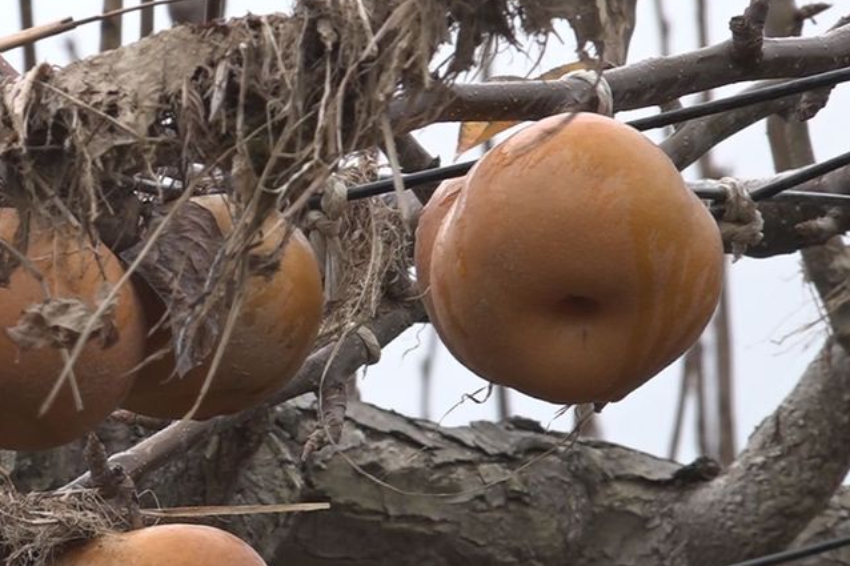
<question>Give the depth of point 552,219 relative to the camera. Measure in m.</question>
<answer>0.753 m</answer>
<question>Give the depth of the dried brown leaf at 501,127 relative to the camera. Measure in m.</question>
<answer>0.895 m</answer>
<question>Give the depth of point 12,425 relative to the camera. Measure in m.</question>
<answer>0.744 m</answer>
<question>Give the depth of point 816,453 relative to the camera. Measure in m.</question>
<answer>1.203 m</answer>
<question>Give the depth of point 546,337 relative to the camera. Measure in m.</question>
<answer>0.762 m</answer>
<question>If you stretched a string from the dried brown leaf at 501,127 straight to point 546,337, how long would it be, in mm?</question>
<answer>149 mm</answer>
